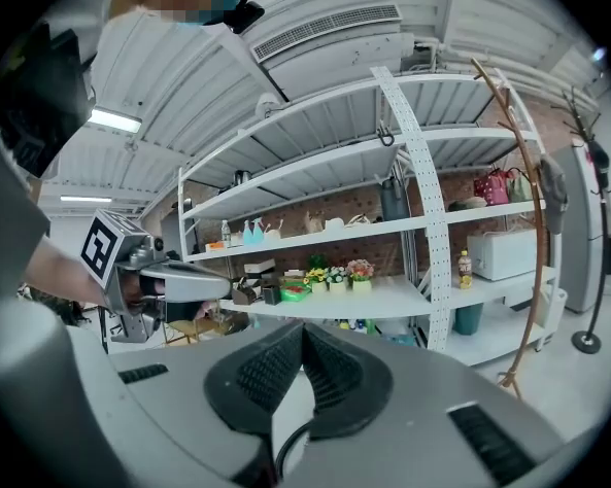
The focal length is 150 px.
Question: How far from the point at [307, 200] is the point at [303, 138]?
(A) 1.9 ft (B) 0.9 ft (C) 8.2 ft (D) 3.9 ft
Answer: A

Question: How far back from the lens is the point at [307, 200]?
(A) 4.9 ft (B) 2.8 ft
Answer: A

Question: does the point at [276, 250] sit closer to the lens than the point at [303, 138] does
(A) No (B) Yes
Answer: A

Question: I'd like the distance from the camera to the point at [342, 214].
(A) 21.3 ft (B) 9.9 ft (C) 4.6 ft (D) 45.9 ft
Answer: C

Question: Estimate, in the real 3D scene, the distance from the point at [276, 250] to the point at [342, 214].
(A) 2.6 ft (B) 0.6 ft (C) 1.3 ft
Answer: A

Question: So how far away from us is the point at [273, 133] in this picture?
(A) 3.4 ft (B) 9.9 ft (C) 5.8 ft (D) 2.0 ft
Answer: A

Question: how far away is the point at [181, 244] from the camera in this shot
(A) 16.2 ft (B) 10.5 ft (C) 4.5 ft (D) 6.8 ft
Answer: C

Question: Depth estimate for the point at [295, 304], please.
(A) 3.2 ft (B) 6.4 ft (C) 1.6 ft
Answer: A

